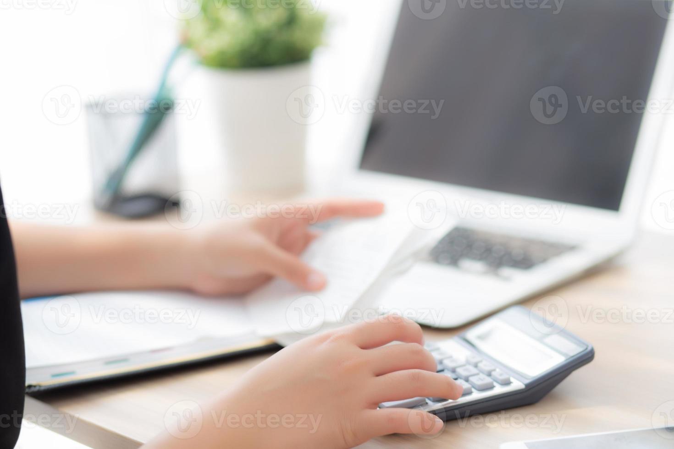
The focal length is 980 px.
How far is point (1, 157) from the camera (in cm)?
107.9
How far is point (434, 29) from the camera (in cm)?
90.0
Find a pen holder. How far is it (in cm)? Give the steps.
Location: (143, 168)
Opposite edges: (116, 97), (147, 215)
Span in pixels = √((147 - 116)² + (215 - 97)²) = 122 px
Real span ≈ 11.7 cm
Depth = focal length · real span / span in pixels = 980 · 11.7 / 122 = 94.0 cm
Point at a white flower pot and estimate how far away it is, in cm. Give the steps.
Location: (259, 126)
Opposite edges: (247, 70), (273, 194)
Span in pixels = √((273 - 247)² + (194 - 70)²) = 127 px
Real span ≈ 12.8 cm
Depth = focal length · real span / span in pixels = 980 · 12.8 / 127 = 98.8 cm
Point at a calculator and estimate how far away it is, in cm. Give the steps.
Location: (503, 364)
Opposite edges: (379, 407), (582, 340)
Span in pixels = √((582 - 379)² + (407 - 340)²) = 214 px
Real span ≈ 13.4 cm
Depth = focal length · real span / span in pixels = 980 · 13.4 / 214 = 61.4 cm
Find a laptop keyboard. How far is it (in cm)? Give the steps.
Location: (493, 250)
Opposite edges: (432, 249), (573, 248)
Span in pixels = √((573 - 432)² + (249 - 248)²) = 141 px
Real span ≈ 11.5 cm
Depth = focal length · real span / span in pixels = 980 · 11.5 / 141 = 79.9 cm
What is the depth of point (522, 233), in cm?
81.9
